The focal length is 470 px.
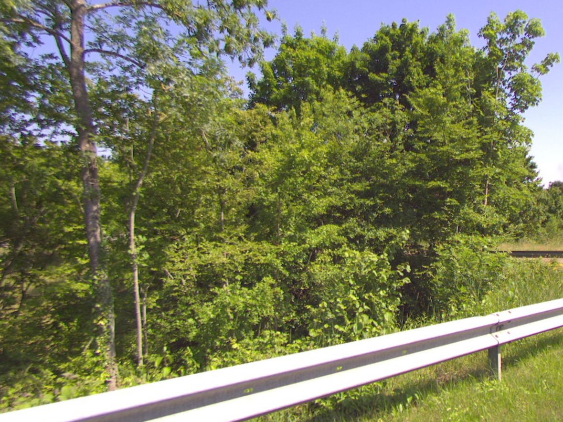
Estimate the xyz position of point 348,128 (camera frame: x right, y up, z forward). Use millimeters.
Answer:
(2721, 3168, 18811)

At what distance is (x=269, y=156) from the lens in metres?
10.4

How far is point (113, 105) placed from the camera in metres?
9.27

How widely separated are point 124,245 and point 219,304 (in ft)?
7.24

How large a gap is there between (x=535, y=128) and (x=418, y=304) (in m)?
6.58

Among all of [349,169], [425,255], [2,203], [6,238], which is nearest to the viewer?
[6,238]

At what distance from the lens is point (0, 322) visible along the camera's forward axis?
28.3 ft

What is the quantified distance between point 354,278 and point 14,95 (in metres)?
6.65

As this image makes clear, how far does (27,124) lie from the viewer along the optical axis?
10.1m

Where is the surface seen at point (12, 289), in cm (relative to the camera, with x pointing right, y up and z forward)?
(-494, -141, 949)

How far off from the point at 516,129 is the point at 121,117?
36.1ft

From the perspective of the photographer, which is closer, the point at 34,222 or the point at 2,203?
the point at 34,222

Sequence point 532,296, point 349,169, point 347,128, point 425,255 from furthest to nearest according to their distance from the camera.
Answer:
point 347,128, point 425,255, point 349,169, point 532,296

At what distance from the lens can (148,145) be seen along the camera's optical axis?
347 inches

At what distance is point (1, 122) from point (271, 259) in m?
5.52

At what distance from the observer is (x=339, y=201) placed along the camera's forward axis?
37.9 feet

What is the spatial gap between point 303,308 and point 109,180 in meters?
5.56

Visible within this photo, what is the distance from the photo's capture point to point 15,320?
852cm

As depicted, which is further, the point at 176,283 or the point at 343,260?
the point at 343,260

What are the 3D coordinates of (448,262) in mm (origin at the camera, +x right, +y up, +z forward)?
(4337, -1296, 11816)

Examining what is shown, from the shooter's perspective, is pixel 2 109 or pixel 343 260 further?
pixel 343 260

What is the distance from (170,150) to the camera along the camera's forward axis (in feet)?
31.2

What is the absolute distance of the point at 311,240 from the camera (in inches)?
401
